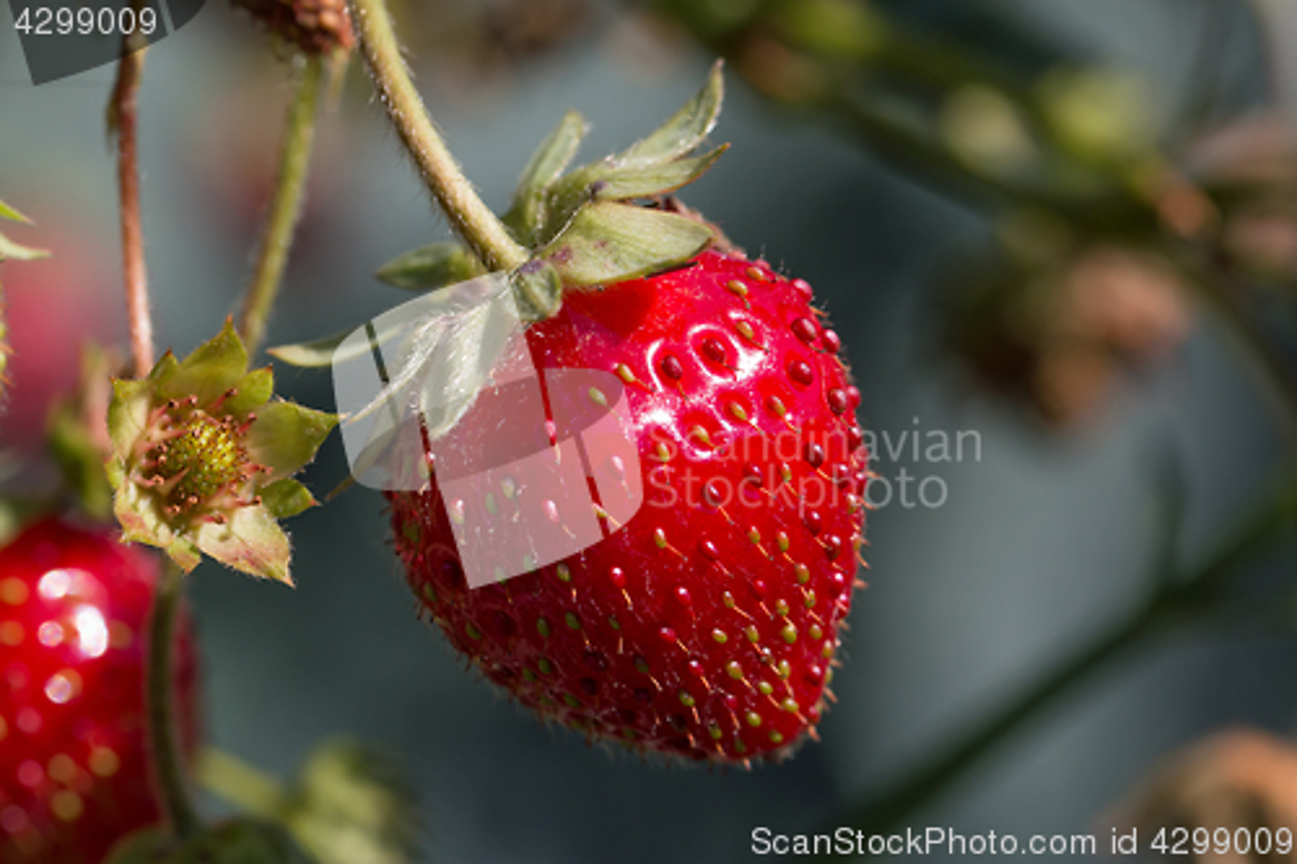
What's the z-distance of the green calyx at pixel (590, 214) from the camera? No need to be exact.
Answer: 12cm
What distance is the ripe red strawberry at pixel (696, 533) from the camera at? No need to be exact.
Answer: 12cm
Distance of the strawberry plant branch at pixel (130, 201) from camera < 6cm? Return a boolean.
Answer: false
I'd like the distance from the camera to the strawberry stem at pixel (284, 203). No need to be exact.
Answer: 12cm
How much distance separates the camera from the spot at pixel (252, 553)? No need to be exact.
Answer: 11cm
